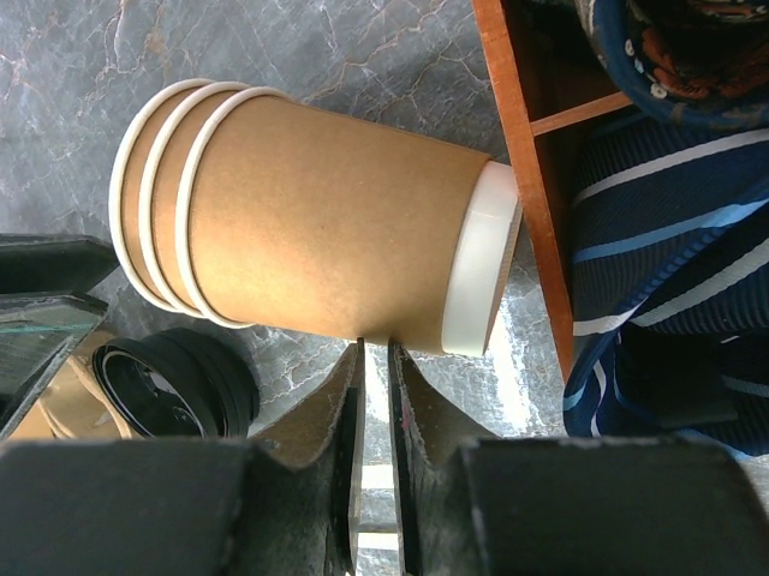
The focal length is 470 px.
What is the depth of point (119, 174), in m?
0.139
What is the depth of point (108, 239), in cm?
31.3
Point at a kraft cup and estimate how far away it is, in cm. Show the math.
Position in the image: (332, 225)
Edges: (152, 191), (508, 262)
Size in the image = sqrt((508 - 152)^2 + (262 - 191)^2) = 363 px
Actual size ≈ 10.4 cm
Distance from the camera = focal length * actual size / size in the image = 470 * 10.4 / 363 = 13.5 cm
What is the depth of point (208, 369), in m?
0.252
